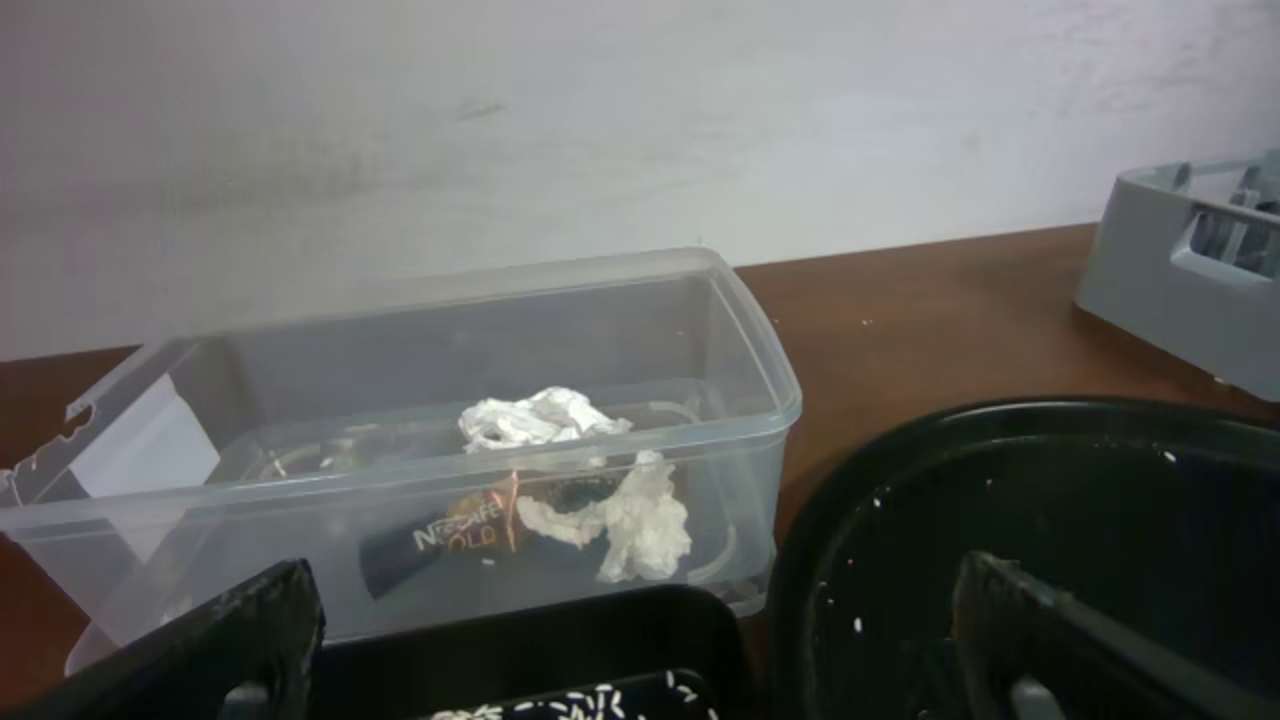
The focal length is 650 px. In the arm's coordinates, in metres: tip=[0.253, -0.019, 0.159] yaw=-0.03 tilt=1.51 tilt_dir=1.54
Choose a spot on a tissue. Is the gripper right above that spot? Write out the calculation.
Tissue: pixel (541, 419)
Where the gripper would land: below the picture
Offset right in the picture ≈ -0.070 m
Offset up in the picture ≈ 0.253 m
Picture right, in the arm's axes = (cos(yaw), sin(yaw)) = (cos(-0.03), sin(-0.03)) = (1.000, -0.030)
Picture up, in the arm's axes = (-sin(yaw), cos(yaw)) = (0.030, 1.000)
Move = offset right × picture right + offset up × picture up = -0.070 × (1.000, -0.030) + 0.253 × (0.030, 1.000) = (-0.062, 0.255) m
New position = tip + move = (0.253, -0.019) + (-0.062, 0.255) = (0.191, 0.236) m
Length of the move = √((-0.062)² + 0.255²) = 0.262 m
Lined up (within 0.02 m)? 0.262 ≥ 0.02, so no
